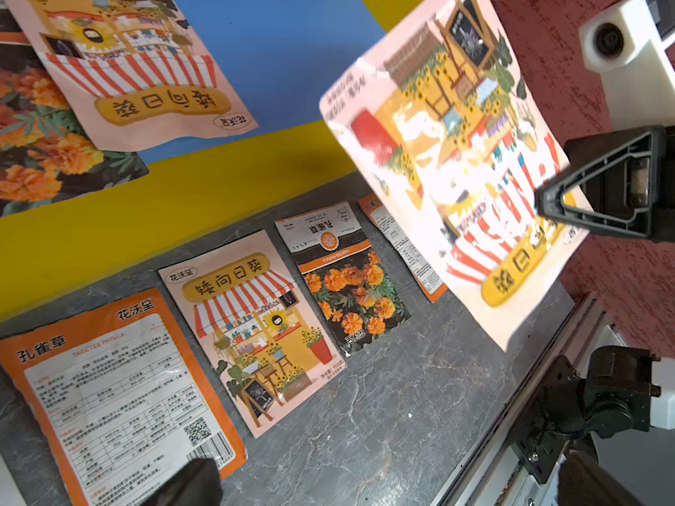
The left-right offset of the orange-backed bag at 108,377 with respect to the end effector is 9 inches left.
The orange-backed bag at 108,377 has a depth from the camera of 11 inches.
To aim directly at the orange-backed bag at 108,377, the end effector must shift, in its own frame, down.
